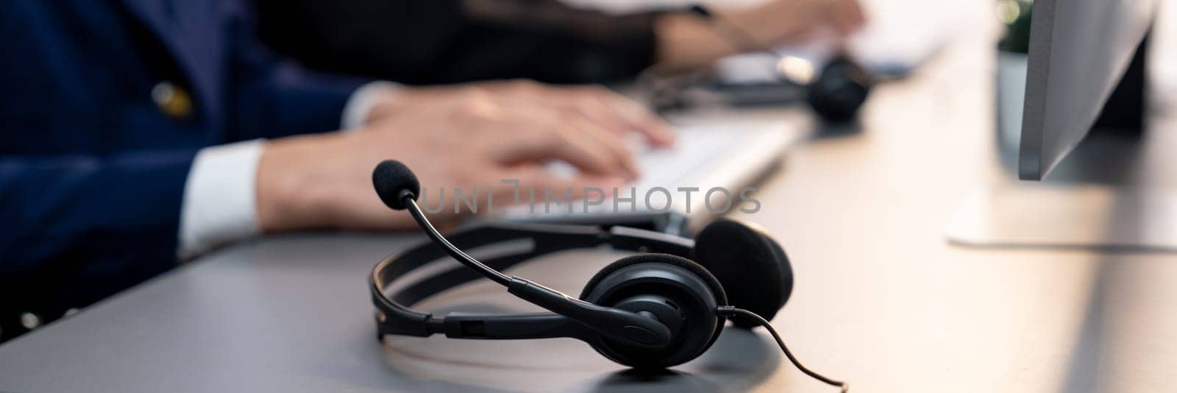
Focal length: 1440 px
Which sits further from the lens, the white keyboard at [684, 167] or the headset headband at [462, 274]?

Probably the white keyboard.

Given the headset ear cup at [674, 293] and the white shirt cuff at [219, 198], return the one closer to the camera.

That would be the headset ear cup.

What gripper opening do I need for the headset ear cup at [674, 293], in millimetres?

Around 58 mm, I'd say.

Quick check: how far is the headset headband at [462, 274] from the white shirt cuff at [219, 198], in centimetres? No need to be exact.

The distance is about 20 cm.

